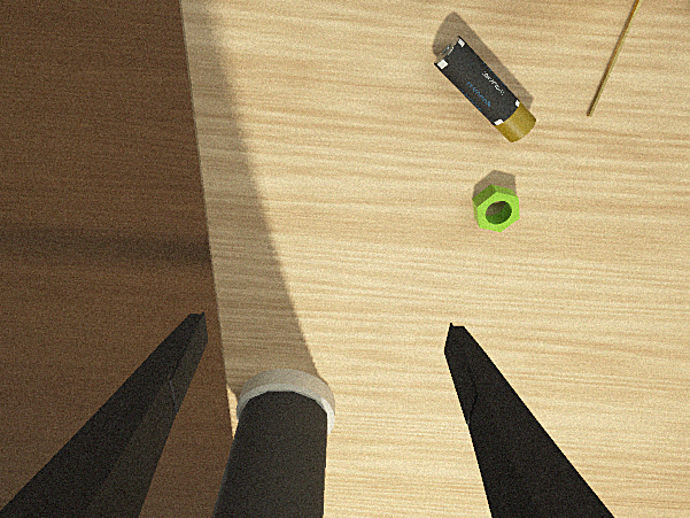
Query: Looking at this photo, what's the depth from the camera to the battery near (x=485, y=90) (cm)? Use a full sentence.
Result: The distance between the lens and the battery near (x=485, y=90) is 22.7 centimetres.
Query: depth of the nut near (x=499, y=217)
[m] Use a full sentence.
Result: The nut near (x=499, y=217) has a depth from the camera of 0.279 metres.
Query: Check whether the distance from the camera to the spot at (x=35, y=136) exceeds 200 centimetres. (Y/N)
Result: N
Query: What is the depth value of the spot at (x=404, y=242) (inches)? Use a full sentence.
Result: The spot at (x=404, y=242) has a depth from the camera of 11.7 inches.
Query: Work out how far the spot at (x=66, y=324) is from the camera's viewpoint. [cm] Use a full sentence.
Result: Relative to the camera, the spot at (x=66, y=324) sits at a depth of 140.0 centimetres.
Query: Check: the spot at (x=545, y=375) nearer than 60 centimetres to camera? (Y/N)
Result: Y
